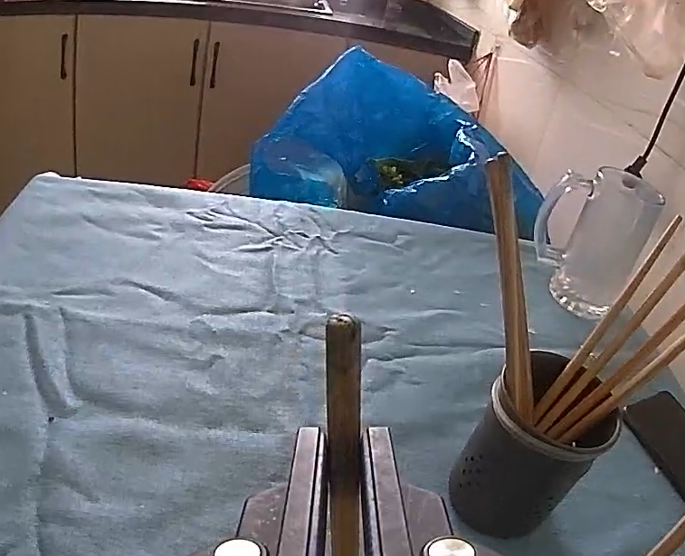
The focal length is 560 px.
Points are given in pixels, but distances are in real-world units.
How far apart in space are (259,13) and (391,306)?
3.650 feet

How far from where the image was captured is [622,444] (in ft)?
1.367

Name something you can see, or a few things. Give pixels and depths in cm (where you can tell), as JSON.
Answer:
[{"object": "dark grey utensil holder", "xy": [531, 465], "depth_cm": 28.4}, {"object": "glass mug", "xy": [604, 239]}, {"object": "table", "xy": [79, 329], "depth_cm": 39.5}, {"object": "blue plastic bag", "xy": [377, 148], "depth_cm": 88.3}]

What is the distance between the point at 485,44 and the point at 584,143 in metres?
0.590

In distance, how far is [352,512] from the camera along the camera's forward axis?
110 millimetres

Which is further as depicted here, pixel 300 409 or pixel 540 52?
pixel 540 52

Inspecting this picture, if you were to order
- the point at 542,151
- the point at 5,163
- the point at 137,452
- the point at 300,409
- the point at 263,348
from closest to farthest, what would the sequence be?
the point at 137,452 → the point at 300,409 → the point at 263,348 → the point at 542,151 → the point at 5,163

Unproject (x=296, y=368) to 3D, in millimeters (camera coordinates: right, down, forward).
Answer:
(-35, 68, 416)

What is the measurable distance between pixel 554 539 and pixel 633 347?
285mm

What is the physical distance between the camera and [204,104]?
1438 mm

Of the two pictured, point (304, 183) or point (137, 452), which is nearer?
point (137, 452)

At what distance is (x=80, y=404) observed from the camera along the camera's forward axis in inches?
13.38

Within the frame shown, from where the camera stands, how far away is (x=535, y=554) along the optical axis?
0.318 meters

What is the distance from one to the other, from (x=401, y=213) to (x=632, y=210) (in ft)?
0.958

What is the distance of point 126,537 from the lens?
27.3 cm

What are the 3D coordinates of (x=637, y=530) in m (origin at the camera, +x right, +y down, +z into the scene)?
(0.222, 0.187, 0.343)

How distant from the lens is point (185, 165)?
1.538 meters

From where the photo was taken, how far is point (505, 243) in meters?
0.292
